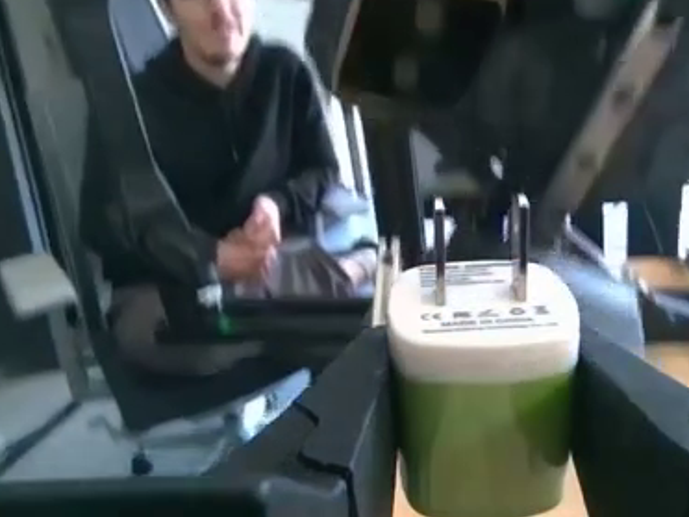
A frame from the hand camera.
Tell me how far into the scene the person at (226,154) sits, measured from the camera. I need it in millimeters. 1212
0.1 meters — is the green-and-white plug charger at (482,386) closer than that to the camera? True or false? True
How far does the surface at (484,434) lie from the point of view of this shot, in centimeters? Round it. 9
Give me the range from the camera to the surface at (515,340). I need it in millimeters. 83
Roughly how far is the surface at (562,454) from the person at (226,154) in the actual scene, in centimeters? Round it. 118
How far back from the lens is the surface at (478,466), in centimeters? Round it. 9
